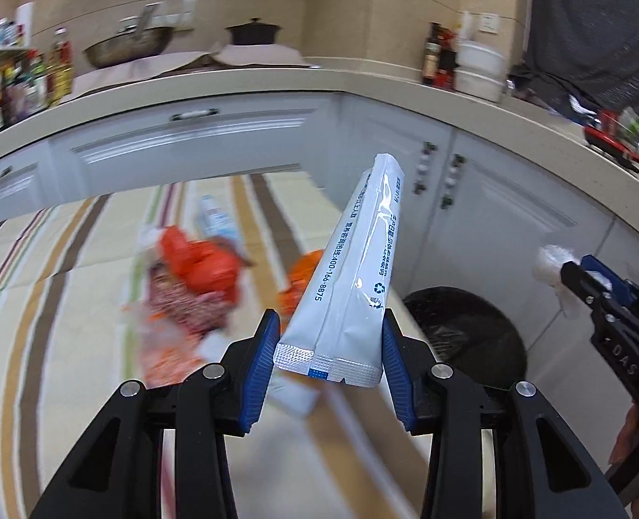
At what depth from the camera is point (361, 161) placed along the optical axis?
755 millimetres

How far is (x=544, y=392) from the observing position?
1.312 ft

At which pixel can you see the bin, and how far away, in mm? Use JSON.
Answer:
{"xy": [469, 337], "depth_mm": 516}

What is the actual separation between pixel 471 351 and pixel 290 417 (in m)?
0.47

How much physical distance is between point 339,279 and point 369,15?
37.56 inches

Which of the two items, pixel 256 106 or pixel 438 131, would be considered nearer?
pixel 438 131

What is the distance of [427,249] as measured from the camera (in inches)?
24.96

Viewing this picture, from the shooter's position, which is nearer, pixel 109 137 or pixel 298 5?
pixel 109 137

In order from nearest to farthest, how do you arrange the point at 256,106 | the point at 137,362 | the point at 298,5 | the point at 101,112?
1. the point at 137,362
2. the point at 101,112
3. the point at 256,106
4. the point at 298,5

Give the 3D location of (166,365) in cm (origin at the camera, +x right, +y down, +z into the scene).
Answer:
(-10.9, 7.6, 17.4)

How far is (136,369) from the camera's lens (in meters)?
0.18

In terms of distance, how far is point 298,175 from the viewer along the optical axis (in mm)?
489

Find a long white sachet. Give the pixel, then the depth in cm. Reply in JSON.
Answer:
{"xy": [352, 272], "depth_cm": 11.8}

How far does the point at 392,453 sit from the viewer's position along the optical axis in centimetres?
15.3

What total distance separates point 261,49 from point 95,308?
826 mm

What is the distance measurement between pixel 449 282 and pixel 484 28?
38.60 inches

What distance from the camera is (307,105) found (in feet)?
2.33

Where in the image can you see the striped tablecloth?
(49,272)

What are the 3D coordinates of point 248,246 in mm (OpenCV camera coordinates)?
(-79, -14, 315)

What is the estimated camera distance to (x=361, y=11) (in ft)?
2.22
